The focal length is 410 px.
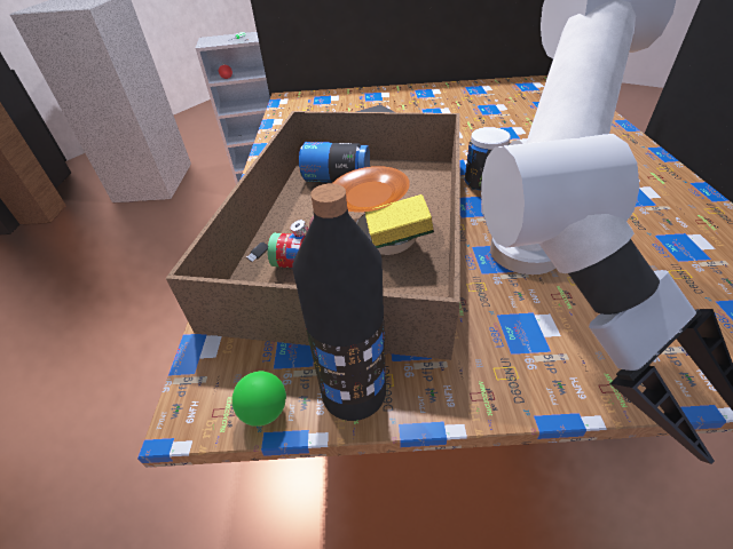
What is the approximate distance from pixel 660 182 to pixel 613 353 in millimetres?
727

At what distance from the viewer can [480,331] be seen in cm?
62.8

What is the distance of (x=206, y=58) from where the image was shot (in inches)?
76.57

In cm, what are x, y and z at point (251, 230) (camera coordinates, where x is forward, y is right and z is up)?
(81.3, -22.7, 8.7)

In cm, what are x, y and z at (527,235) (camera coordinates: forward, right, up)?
(36.2, 14.1, 3.5)

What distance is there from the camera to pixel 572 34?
1.422ft

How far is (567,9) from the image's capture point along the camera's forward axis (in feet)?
1.51

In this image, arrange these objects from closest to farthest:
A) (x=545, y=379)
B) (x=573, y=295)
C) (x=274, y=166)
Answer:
(x=545, y=379)
(x=573, y=295)
(x=274, y=166)

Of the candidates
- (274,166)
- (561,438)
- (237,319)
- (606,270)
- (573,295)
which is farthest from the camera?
(274,166)

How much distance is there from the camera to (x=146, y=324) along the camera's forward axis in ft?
5.35

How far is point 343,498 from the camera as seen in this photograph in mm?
1122

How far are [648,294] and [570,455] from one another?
3.319 ft

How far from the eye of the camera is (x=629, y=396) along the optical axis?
38.5cm

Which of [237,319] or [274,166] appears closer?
[237,319]

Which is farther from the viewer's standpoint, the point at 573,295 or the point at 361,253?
the point at 573,295

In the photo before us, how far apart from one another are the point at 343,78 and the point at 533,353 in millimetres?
1204

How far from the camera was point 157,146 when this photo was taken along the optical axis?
220.2 cm

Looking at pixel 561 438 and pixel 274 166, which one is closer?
pixel 561 438

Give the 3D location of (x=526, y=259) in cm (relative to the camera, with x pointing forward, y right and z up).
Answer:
(69.2, 26.8, 2.6)

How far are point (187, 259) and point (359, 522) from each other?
0.85m

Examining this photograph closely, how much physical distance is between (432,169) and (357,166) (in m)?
0.20

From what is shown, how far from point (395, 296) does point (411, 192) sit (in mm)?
456

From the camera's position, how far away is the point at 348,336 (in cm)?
41.6
